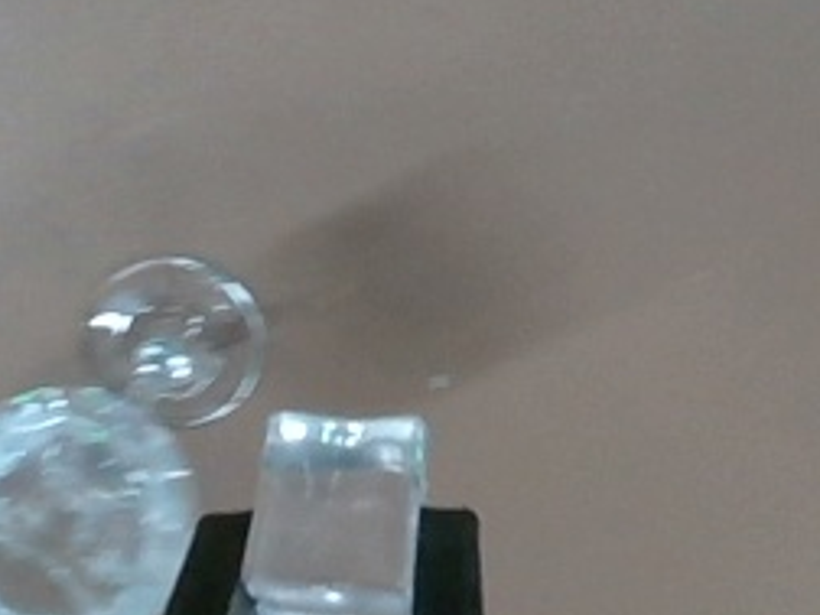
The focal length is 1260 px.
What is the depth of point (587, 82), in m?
0.460
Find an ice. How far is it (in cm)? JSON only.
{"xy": [340, 483], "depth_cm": 15.7}
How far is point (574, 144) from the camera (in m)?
0.465
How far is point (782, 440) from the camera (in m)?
0.485
